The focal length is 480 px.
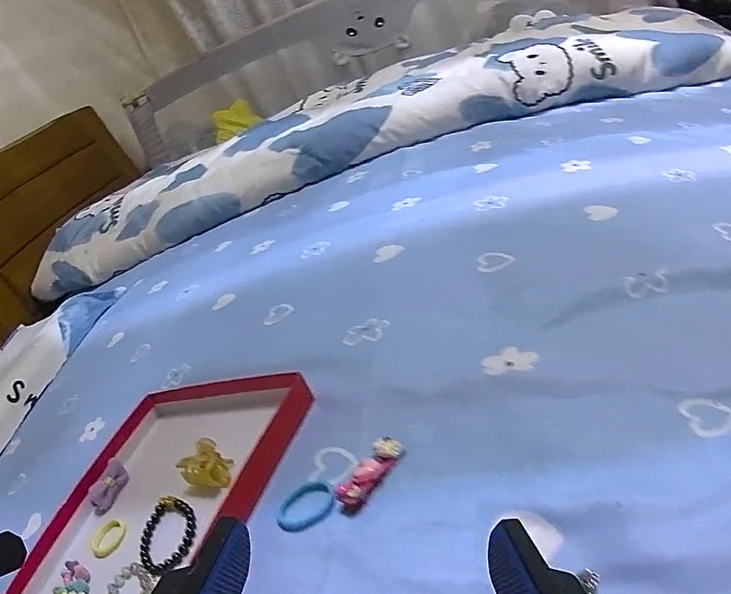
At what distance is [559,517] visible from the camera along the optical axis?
209 mm

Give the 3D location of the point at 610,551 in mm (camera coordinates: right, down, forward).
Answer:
(117, 113, 180)

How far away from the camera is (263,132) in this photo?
1.16 m

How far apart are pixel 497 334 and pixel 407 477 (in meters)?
0.14

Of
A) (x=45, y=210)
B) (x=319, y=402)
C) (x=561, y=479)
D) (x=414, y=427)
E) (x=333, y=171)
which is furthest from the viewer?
(x=45, y=210)

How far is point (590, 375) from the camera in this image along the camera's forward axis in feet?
0.94

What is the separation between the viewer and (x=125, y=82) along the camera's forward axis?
190.1cm

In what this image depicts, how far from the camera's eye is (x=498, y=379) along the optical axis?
31.9cm

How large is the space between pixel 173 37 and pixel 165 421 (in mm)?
2354

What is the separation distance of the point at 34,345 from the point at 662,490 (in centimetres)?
100.5

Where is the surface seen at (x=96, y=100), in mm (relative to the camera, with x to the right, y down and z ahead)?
(-1116, -903, 1697)

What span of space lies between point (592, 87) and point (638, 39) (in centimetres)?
21.2

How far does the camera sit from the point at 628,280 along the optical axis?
1.163 feet

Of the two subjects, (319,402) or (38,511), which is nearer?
(319,402)

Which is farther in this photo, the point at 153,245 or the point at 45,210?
the point at 45,210

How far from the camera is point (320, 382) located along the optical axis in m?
0.40

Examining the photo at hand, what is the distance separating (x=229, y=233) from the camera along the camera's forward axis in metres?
0.94

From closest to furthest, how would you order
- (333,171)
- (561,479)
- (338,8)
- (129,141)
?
(561,479) → (333,171) → (338,8) → (129,141)

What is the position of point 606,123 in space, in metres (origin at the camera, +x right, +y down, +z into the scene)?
(0.409, -0.323, 0.725)

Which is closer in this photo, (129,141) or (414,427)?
(414,427)

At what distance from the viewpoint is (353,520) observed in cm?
26.0

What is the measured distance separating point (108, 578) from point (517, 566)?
0.34 metres

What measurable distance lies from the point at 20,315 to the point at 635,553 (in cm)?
142.0
